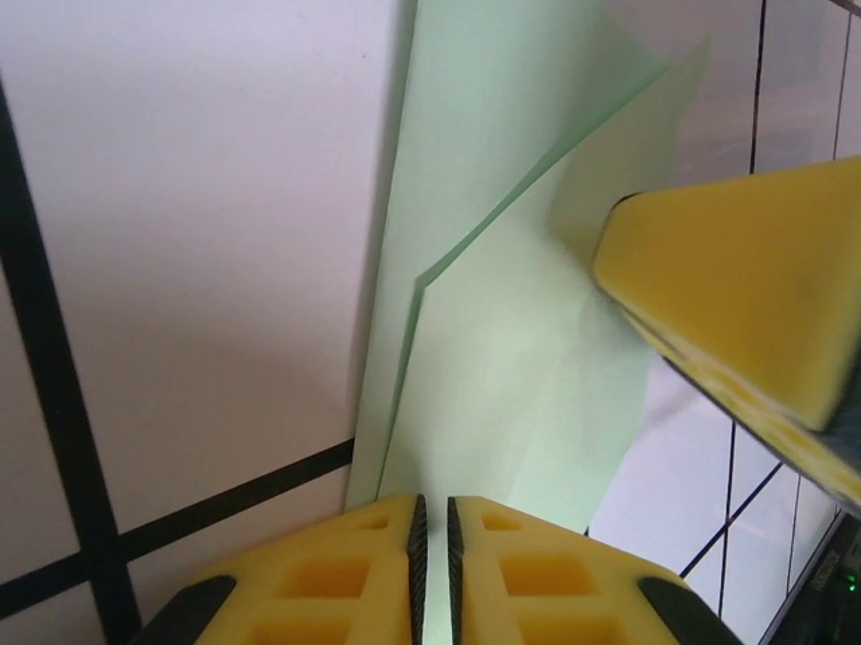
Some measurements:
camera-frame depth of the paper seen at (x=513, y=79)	10 cm
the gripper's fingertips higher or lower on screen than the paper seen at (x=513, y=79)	lower
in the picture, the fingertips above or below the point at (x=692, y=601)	above
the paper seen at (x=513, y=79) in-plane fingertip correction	right by 1 cm, up by 7 cm
